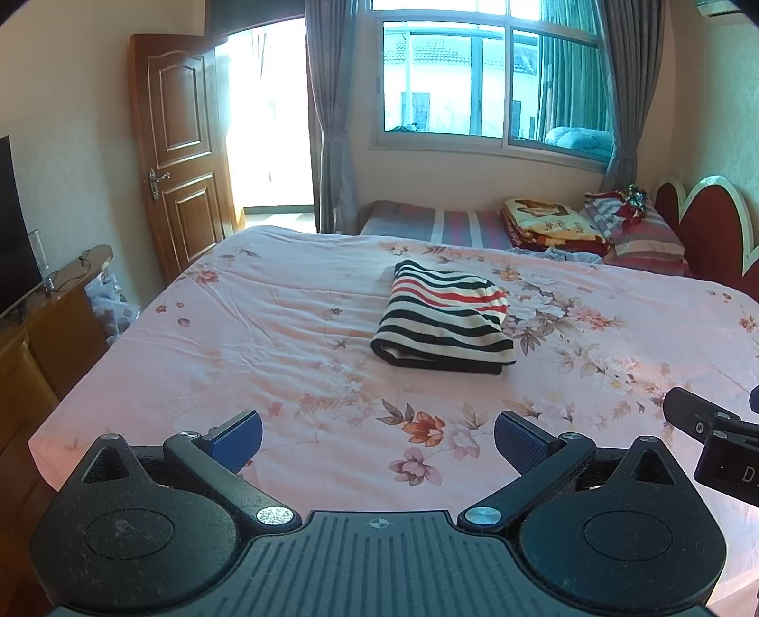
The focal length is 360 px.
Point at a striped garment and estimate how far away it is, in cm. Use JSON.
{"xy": [441, 320], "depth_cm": 56.6}
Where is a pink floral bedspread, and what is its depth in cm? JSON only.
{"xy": [270, 324], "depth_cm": 62.7}
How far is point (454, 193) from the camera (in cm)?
211.4
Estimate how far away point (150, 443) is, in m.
0.38
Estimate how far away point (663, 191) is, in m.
1.65
